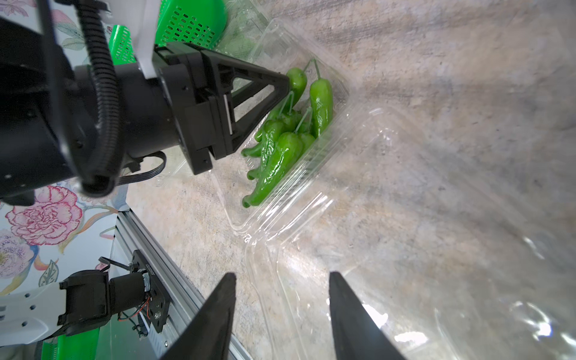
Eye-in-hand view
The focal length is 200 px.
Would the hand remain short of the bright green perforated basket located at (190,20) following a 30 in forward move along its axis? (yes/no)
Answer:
no
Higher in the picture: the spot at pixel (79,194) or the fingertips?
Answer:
the spot at pixel (79,194)
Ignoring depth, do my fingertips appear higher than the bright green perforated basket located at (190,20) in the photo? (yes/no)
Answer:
no
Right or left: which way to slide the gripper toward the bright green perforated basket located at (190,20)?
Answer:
left
